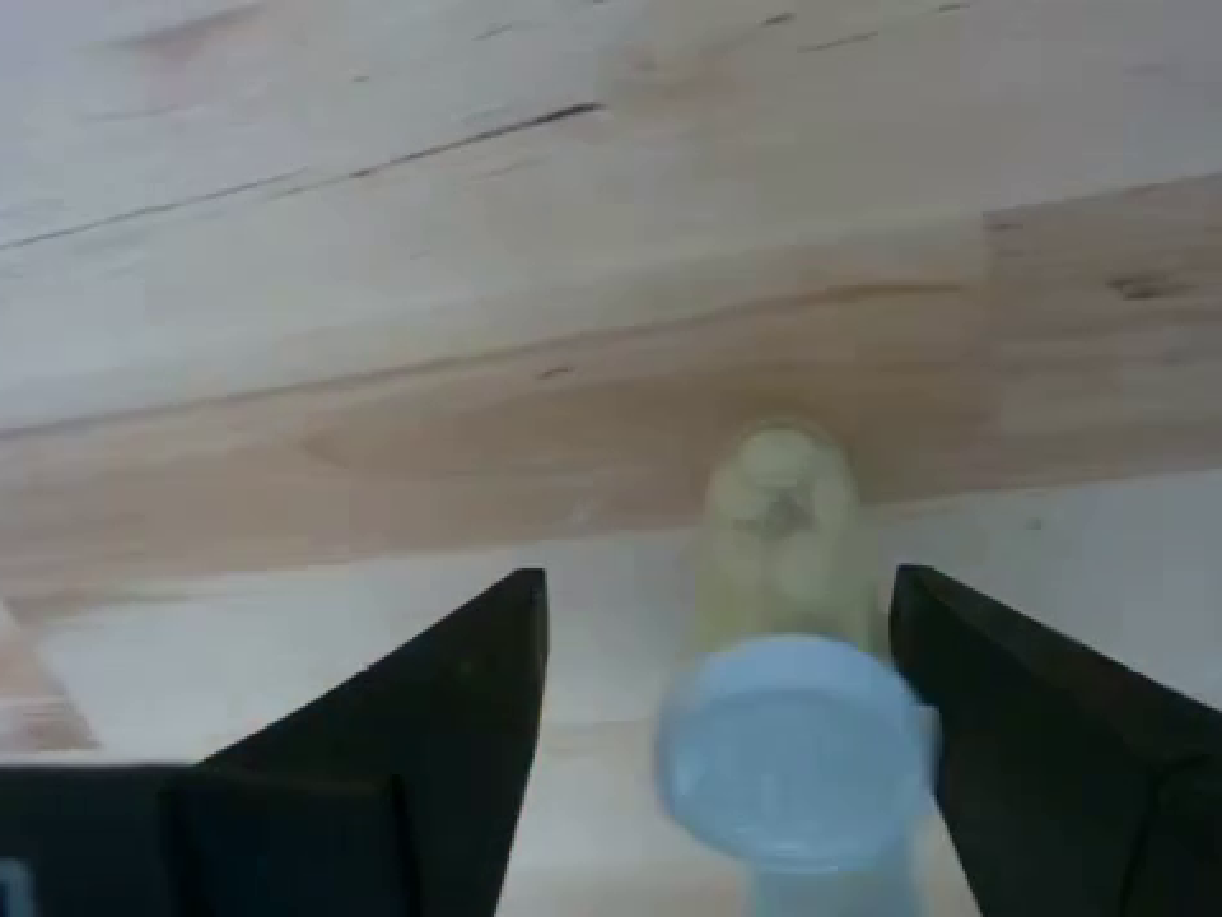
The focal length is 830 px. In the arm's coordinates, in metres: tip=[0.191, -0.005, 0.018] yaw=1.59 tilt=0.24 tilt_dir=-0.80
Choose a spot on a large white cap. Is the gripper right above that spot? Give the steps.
Large white cap: pixel (795, 729)
Spot straight below the gripper: (707, 601)
Offset right in the picture ≈ 0.011 m
Offset up in the picture ≈ 0.003 m
Picture right, in the arm's axes = (cos(yaw), sin(yaw)) = (cos(1.59), sin(1.59)) = (-0.019, 1.000)
Picture up, in the arm's axes = (-sin(yaw), cos(yaw)) = (-1.000, -0.019)
Move = offset right * picture right + offset up * picture up = 0.011 * (-0.019, 1.000) + 0.003 * (-1.000, -0.019) = (-0.003, 0.011) m
Goal = tip + move = (0.191, -0.005) + (-0.003, 0.011) = (0.188, 0.006) m
Length of the move = sqrt((-0.003)^2 + 0.011^2) = 0.011 m
Lined up (within 0.02 m)? 0.011 < 0.02, so yes
